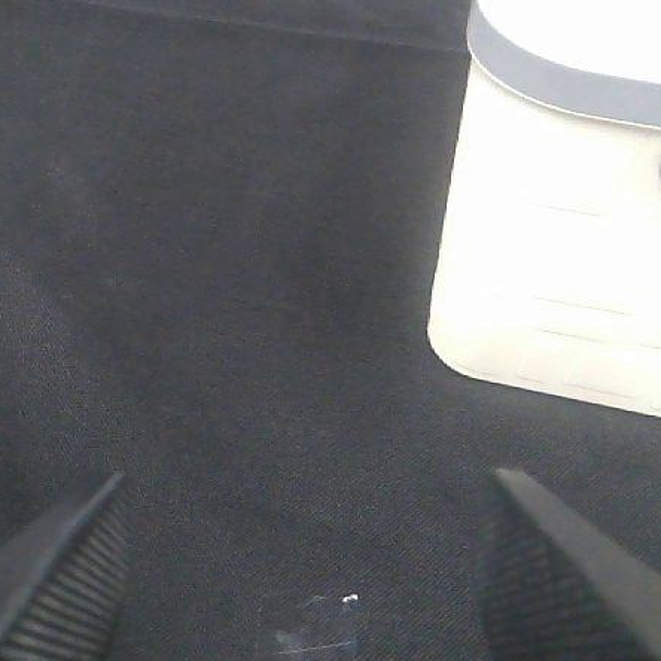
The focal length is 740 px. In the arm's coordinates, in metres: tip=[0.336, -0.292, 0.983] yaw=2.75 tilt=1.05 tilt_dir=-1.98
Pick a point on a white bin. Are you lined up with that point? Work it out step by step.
White bin: at (600, 297)
Going straight down, the gripper lands: below the picture
Error right in the picture ≈ 0.153 m
Error up in the picture ≈ 0.187 m
Picture right, in the arm's axes = (cos(yaw), sin(yaw)) = (cos(2.75), sin(2.75)) = (-0.924, 0.382)
Picture up, in the arm's axes = (-sin(yaw), cos(yaw)) = (-0.382, -0.924)
Move = error right × picture right + error up × picture up = 0.153 × (-0.924, 0.382) + 0.187 × (-0.382, -0.924) = (-0.213, -0.114) m
New position = tip + move = (0.336, -0.292) + (-0.213, -0.114) = (0.123, -0.406) m
Distance to move = √((-0.213)² + (-0.114)²) = 0.242 m
Lined up (within 0.02 m)? 0.242 ≥ 0.02, so no
